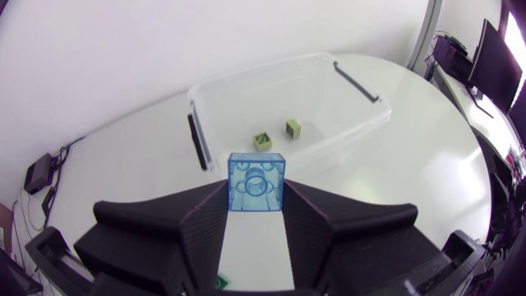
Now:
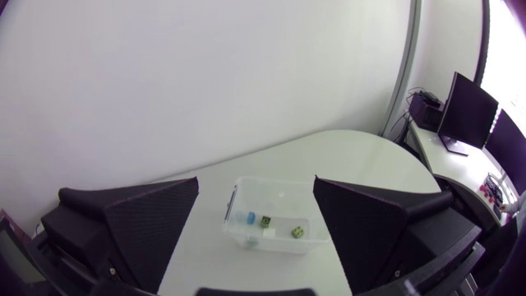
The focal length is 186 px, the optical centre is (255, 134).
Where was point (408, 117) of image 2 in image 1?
[433, 61]
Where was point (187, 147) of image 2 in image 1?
[157, 61]
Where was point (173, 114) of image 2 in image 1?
[133, 13]
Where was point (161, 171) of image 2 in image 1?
[126, 102]
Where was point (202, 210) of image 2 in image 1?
[172, 150]
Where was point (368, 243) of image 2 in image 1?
on the gripper
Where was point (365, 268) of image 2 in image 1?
on the gripper
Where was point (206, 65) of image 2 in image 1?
out of view
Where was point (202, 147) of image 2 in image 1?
[178, 60]
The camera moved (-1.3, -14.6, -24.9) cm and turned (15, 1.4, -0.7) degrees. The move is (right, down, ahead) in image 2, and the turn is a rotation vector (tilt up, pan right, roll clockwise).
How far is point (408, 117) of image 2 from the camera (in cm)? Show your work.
Same point in image 1: (433, 61)
Lens distortion: too large to triangulate
Depth ≈ 116.7 cm
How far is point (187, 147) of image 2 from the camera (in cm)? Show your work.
Same point in image 1: (157, 61)
Lens distortion: too large to triangulate
Depth ≈ 74.0 cm
